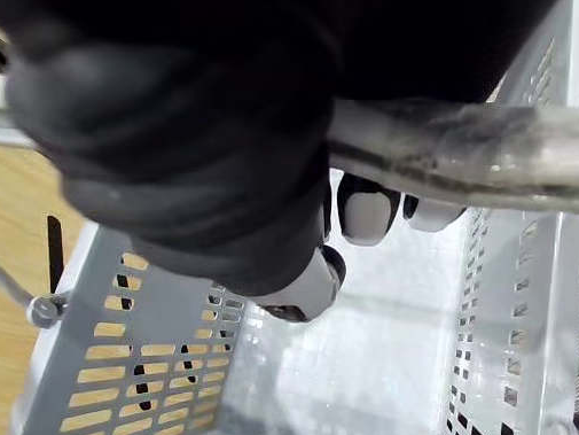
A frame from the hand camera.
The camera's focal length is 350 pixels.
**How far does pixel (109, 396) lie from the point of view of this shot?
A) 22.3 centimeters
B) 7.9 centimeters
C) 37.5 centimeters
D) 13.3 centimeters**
A

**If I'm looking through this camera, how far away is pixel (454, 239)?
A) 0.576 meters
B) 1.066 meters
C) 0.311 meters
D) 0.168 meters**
C

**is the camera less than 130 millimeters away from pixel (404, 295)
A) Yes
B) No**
B

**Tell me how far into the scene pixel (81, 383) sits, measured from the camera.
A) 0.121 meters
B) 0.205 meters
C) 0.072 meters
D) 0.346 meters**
B

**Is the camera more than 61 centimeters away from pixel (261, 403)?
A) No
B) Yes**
A

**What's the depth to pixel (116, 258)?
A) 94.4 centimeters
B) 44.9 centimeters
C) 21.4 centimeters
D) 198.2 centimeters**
C

